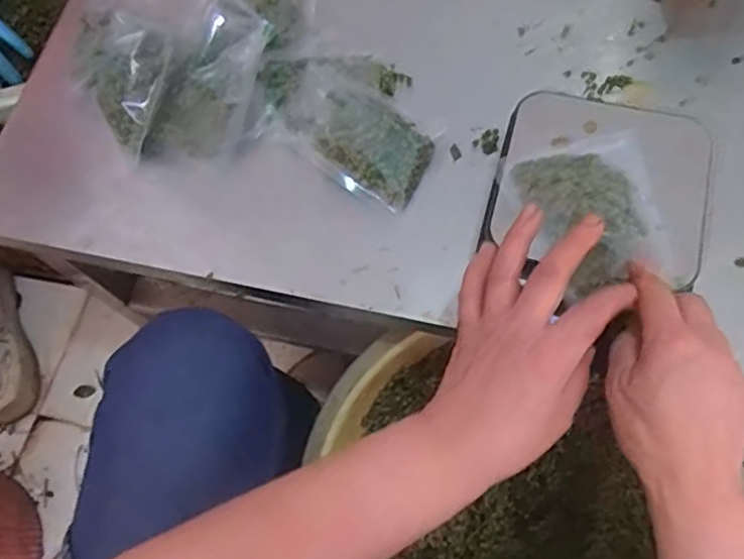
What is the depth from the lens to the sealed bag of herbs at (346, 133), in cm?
54.9
